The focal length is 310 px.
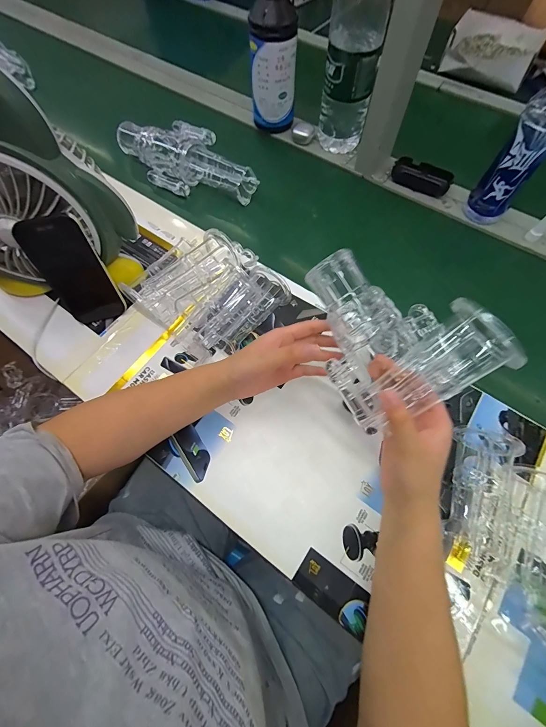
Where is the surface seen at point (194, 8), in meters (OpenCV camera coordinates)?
(-0.266, -1.204, 1.037)

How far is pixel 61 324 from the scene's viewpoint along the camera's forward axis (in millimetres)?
472

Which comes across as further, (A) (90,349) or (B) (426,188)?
(B) (426,188)

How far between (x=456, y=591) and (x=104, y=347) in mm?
549

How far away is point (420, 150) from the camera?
2.801ft

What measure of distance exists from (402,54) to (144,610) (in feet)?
2.471

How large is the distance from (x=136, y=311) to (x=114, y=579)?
36.0 centimetres

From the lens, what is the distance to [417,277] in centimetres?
60.3

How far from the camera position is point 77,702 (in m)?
0.195

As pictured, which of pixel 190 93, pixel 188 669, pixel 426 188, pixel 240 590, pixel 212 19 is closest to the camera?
pixel 188 669

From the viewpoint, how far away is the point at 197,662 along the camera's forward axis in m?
0.248

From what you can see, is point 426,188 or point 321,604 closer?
point 321,604

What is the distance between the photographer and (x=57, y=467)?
31.8 cm

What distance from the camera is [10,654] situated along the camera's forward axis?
0.625 ft

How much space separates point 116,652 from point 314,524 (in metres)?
0.222

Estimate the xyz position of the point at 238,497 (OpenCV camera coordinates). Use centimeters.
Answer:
(-4.4, 17.0, 38.8)

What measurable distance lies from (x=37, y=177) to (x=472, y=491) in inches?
24.04

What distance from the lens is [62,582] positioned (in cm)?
24.1

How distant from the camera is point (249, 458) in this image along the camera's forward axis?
40.4cm

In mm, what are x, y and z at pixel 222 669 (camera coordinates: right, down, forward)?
(-42, 258, 258)

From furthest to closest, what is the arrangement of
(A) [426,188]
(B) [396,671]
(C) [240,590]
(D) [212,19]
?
(D) [212,19] > (A) [426,188] > (C) [240,590] > (B) [396,671]

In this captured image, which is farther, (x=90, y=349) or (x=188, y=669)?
(x=90, y=349)

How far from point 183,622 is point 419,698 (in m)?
0.212
